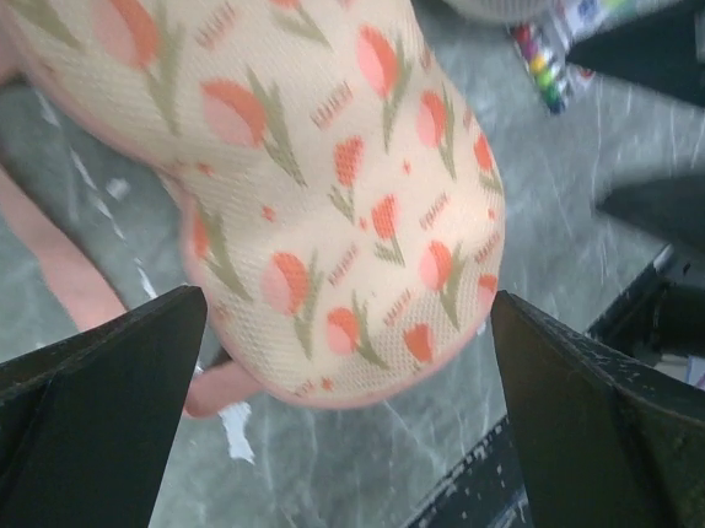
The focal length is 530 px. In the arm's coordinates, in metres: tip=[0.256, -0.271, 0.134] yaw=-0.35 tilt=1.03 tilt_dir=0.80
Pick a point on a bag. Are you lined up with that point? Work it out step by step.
Bag: pixel (230, 54)
Spot straight below the gripper: (234, 278)
Error right in the image ≈ -0.010 m
Error up in the image ≈ 0.087 m
Image right, in the arm's axes = (cos(yaw), sin(yaw)) = (cos(-0.35), sin(-0.35)) = (0.939, -0.343)
Image up, in the arm's axes = (-sin(yaw), cos(yaw)) = (0.343, 0.939)
Move = error right × image right + error up × image up = -0.010 × (0.939, -0.343) + 0.087 × (0.343, 0.939) = (0.020, 0.085) m
Goal = tip + move = (0.256, -0.271) + (0.020, 0.085) = (0.276, -0.186) m
Length of the move = √(0.020² + 0.085²) = 0.087 m
Lined up (within 0.02 m)? 0.087 ≥ 0.02, so no
